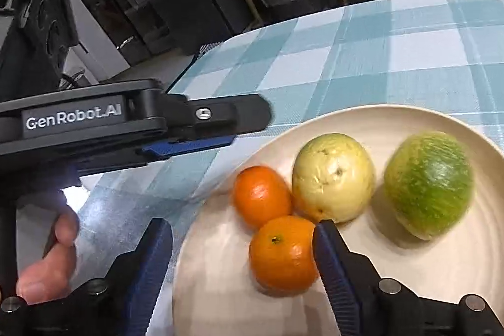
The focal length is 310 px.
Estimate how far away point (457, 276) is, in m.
0.112
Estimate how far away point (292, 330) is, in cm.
13.9
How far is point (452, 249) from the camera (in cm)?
12.2
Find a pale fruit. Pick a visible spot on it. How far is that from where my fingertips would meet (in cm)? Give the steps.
Where the fingertips would meet: at (245, 236), depth ≈ 12.9 cm
Pale fruit: at (333, 176), depth ≈ 14.8 cm
Ahead = object depth - fingertip depth = 14.8 - 12.9 = 1.9 cm
Right of the fingertips ≈ 4.4 cm
Down from the fingertips ≈ -2.5 cm
Distance = √(ahead² + right² + down²) = √(1.9² + 4.4² + (-2.5)²) = 5.4 cm
